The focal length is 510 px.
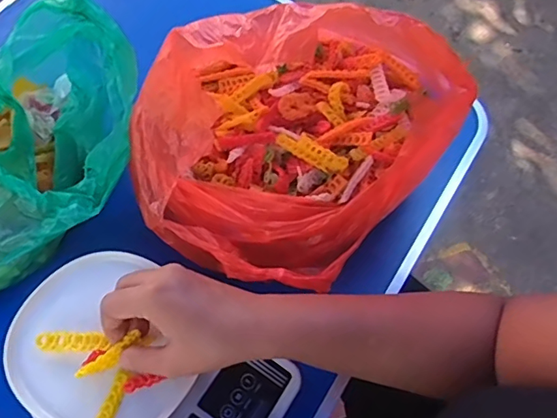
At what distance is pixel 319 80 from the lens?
0.541 metres

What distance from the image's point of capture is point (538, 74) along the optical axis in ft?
5.108

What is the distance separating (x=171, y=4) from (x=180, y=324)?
1.804 ft

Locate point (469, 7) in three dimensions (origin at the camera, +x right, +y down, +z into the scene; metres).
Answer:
(0.611, -0.642, 1.653)

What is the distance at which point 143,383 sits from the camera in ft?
1.336

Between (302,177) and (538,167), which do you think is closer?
(302,177)

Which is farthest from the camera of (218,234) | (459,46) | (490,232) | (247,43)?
(459,46)

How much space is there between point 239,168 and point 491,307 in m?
0.255

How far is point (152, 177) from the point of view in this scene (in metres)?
0.446

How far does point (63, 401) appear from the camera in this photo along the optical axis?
1.307ft

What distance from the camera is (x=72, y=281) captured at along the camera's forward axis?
44.0cm

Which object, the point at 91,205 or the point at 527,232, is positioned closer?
the point at 91,205

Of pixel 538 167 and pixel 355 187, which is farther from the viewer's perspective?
pixel 538 167

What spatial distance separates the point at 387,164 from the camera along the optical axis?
49.3 centimetres

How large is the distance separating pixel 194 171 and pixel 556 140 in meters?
1.298

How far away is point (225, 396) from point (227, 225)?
14.8cm

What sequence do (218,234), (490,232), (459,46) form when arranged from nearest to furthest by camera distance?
(218,234) → (490,232) → (459,46)

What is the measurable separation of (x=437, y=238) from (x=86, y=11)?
1050 millimetres

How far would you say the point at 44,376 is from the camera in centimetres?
40.5

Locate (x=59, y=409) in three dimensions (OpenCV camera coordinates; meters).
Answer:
(-0.173, 0.158, 0.394)

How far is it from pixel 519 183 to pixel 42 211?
4.123ft

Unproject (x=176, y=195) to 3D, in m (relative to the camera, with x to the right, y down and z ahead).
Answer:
(-0.094, -0.012, 0.468)

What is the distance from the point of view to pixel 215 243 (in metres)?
0.440
